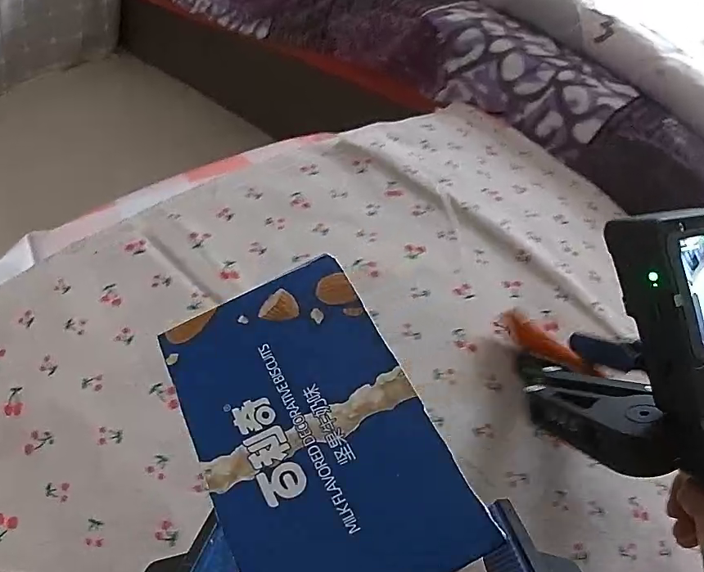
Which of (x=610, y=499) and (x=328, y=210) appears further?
(x=328, y=210)

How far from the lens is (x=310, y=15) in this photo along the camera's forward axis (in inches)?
26.61

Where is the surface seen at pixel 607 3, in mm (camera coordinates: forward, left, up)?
(589, -360, 437)

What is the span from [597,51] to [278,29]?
1.518 ft

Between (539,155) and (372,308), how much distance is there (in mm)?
317

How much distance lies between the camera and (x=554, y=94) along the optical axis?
1.694 feet

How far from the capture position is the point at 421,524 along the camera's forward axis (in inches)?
3.57

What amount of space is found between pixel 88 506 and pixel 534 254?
0.34 metres

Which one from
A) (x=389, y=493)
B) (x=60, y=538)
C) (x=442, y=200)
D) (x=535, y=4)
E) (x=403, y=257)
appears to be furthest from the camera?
(x=535, y=4)

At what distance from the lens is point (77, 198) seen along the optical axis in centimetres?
74.1

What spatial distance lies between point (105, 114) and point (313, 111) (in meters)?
0.47

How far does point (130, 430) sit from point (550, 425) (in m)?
0.20

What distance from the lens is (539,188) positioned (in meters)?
0.45

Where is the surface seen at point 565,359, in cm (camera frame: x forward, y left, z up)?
(29.1, -13.2, -4.2)

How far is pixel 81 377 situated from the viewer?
0.784 feet

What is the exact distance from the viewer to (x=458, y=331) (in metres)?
0.31

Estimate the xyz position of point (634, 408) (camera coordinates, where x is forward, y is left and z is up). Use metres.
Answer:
(0.185, -0.119, -0.047)

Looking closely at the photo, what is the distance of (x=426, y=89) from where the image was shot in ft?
1.98

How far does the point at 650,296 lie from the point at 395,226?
0.727ft

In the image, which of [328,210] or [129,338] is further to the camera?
[328,210]

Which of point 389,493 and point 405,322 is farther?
point 405,322

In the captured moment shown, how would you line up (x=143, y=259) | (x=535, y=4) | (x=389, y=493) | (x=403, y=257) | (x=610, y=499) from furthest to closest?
(x=535, y=4) > (x=403, y=257) > (x=143, y=259) > (x=610, y=499) > (x=389, y=493)

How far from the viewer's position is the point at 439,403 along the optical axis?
27.5 centimetres
